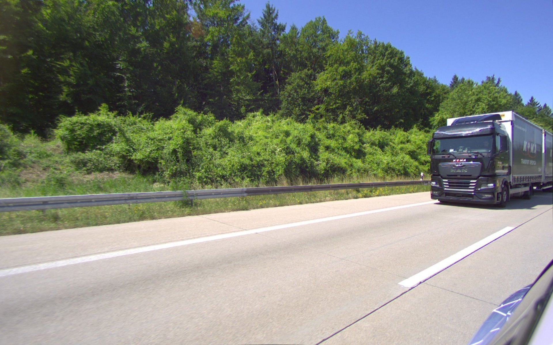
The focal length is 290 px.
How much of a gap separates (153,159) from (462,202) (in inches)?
565

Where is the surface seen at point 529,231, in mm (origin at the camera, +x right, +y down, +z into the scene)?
(6141, 1446, 6835)

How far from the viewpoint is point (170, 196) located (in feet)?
30.3

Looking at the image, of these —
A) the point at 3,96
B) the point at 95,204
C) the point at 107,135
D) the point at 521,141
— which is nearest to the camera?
the point at 95,204

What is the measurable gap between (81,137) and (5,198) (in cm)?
764

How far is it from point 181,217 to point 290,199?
4856mm

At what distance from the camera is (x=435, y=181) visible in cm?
1284

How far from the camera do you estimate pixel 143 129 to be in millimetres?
15574

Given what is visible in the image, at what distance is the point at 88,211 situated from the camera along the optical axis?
7741mm

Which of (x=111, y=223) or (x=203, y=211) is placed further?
(x=203, y=211)

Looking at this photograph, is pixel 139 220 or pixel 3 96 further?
pixel 3 96

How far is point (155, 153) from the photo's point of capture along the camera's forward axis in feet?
44.0

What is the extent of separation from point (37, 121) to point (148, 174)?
17.0 m

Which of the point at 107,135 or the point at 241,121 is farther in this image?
the point at 241,121

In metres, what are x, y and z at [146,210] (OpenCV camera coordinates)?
(-3.77, 1.17, 8.50)

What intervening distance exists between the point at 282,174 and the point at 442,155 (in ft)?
26.1

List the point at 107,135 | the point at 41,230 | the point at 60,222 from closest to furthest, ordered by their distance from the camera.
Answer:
the point at 41,230 → the point at 60,222 → the point at 107,135

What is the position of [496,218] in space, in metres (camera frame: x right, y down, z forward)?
(6.91, 1.45, 8.84)

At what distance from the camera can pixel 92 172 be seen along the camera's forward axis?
13.1 m

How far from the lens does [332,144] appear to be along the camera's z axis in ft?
78.7

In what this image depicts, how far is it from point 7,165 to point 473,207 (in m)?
18.8

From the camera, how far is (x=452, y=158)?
483 inches

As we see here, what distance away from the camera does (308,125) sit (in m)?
21.8
